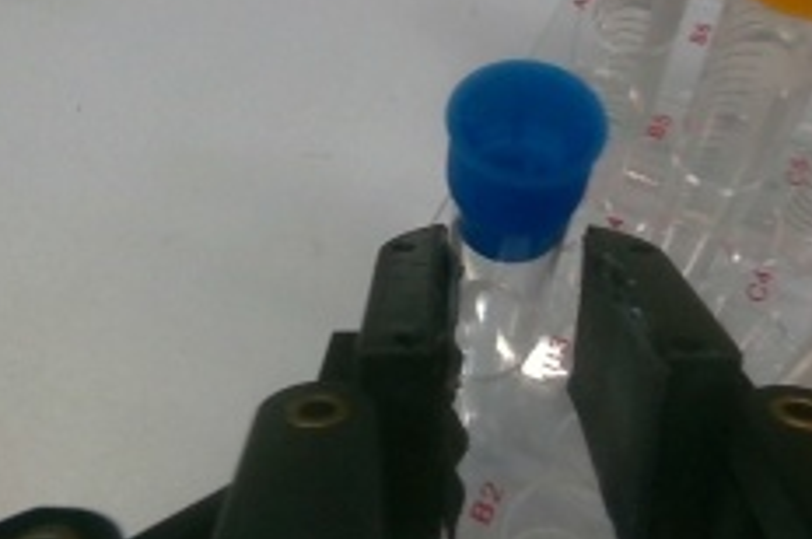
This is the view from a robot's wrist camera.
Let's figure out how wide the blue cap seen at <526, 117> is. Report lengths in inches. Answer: ~0.5 in.
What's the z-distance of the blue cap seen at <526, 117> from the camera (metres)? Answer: ~0.067 m.
